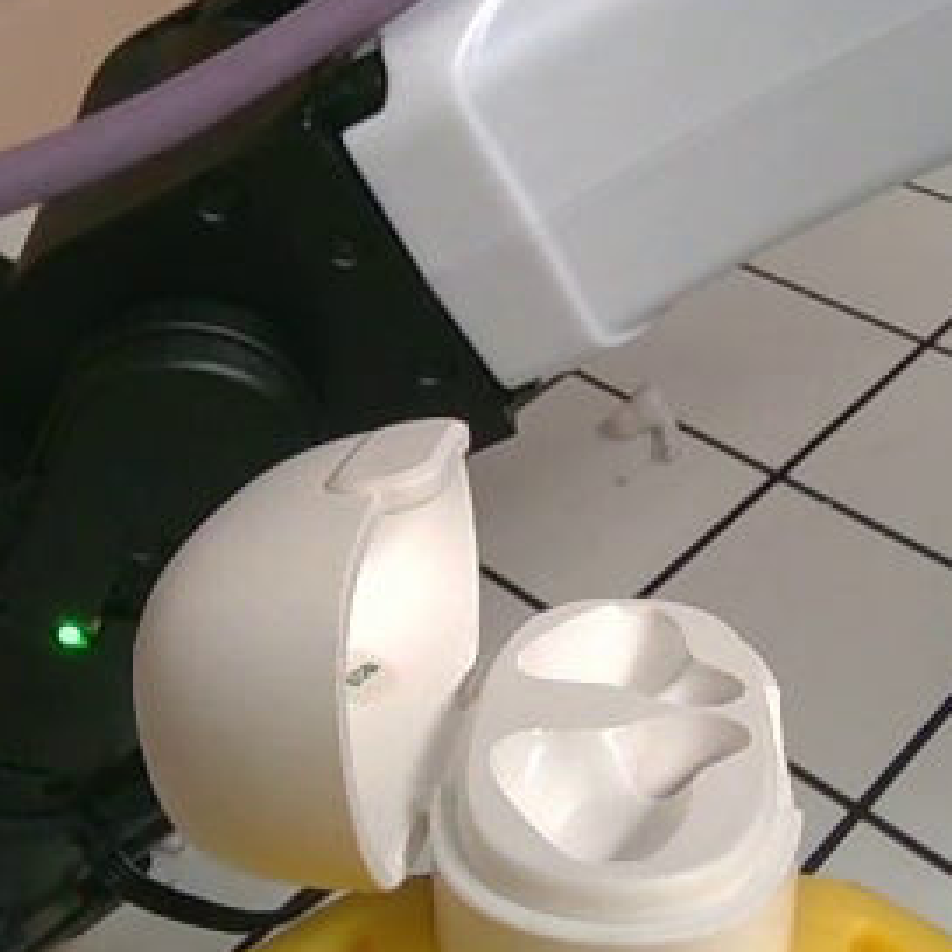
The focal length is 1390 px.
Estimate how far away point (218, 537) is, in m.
0.077
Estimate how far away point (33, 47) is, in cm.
65.6
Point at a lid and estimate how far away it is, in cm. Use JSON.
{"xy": [302, 687], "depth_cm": 7.0}
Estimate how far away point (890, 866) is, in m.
0.374
